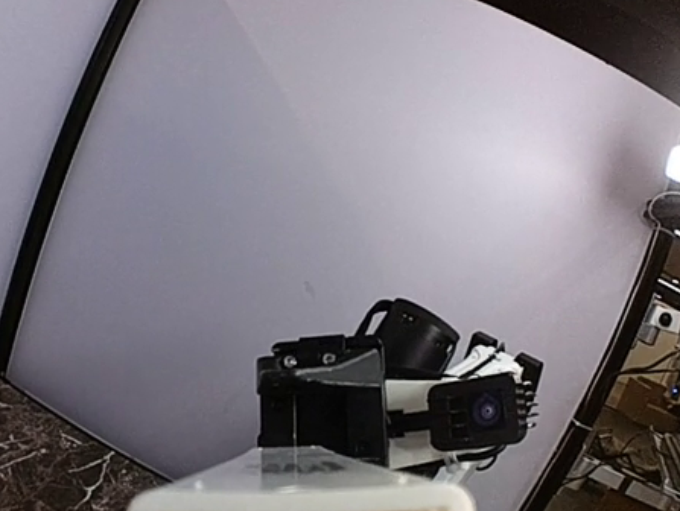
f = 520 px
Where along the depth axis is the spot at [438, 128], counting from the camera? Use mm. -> ~803 mm.
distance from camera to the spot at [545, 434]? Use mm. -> ~810 mm.
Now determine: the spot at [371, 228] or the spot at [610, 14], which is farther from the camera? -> The spot at [610, 14].
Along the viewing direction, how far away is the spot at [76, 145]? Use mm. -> ~856 mm.
